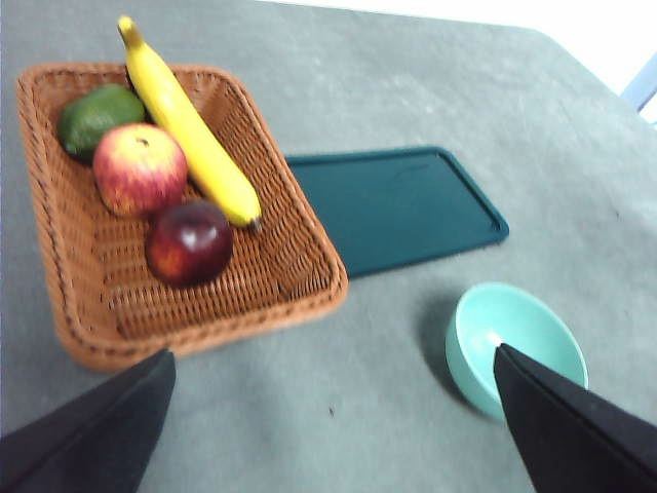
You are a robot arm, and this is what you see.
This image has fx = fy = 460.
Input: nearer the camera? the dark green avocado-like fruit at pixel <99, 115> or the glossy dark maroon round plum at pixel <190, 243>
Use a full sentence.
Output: For the dark green avocado-like fruit at pixel <99, 115> versus the glossy dark maroon round plum at pixel <190, 243>, closer to the camera is the glossy dark maroon round plum.
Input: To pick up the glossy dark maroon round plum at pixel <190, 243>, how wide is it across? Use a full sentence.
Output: The glossy dark maroon round plum at pixel <190, 243> is approximately 6.2 cm in width.
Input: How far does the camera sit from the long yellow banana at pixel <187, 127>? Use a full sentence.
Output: In this image, the depth of the long yellow banana at pixel <187, 127> is roughly 41.3 cm.
